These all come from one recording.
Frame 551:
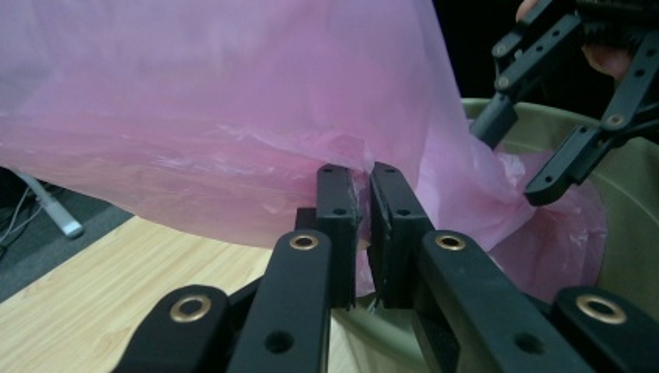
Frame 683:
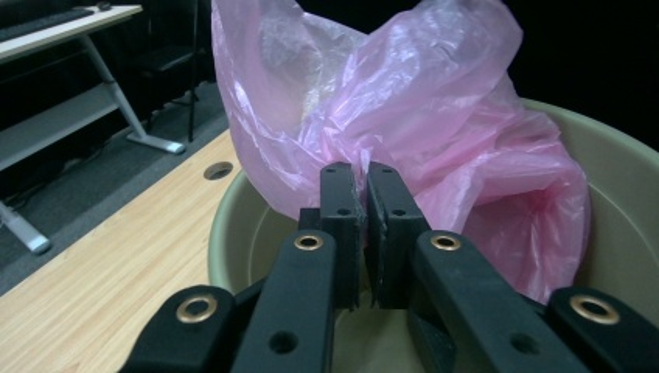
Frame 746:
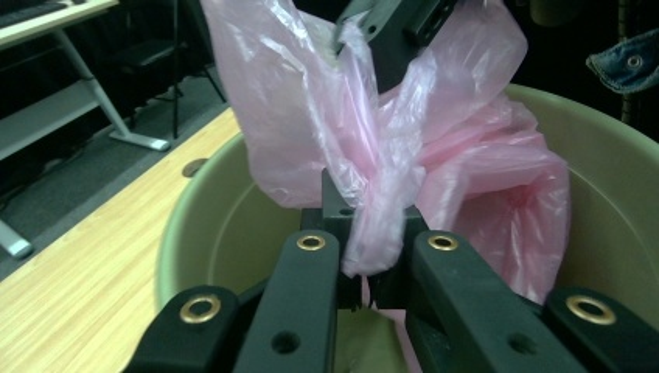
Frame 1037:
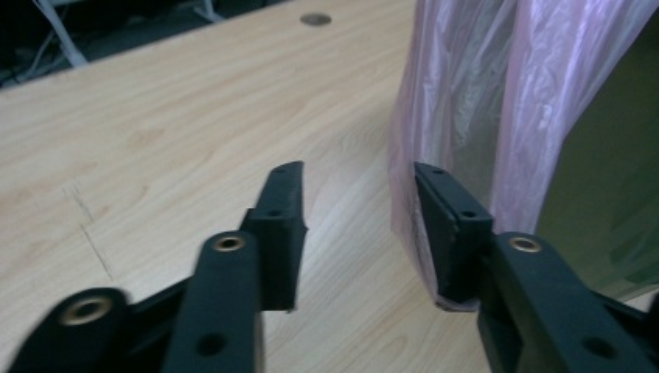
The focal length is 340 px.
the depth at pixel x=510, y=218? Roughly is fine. Approx. 98 mm.
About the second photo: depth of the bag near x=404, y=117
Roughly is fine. Approx. 146 mm.
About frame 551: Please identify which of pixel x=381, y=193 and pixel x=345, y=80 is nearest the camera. Pixel x=381, y=193.
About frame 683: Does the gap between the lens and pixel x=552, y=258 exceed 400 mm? No.
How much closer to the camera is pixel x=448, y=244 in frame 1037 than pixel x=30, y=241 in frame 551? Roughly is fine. 1450 mm.
